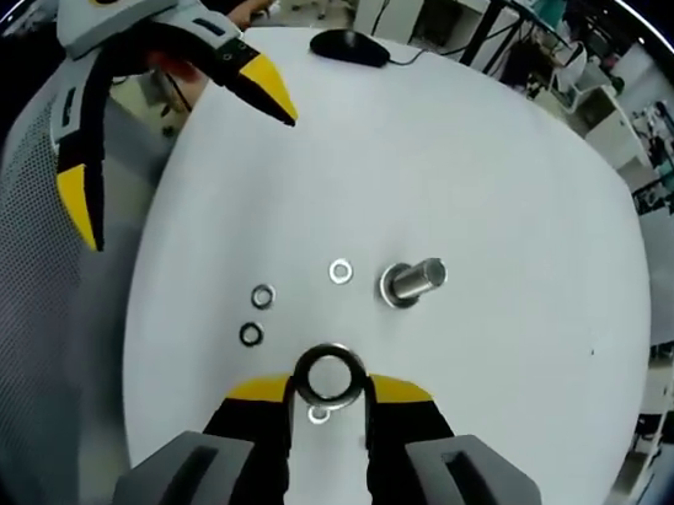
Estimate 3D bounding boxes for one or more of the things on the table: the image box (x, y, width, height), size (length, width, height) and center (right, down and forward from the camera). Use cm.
metal bolt: [379, 258, 67, 50]; [3.1, 2.8, 6.6]; [4.8, 2.0, 17.6] cm

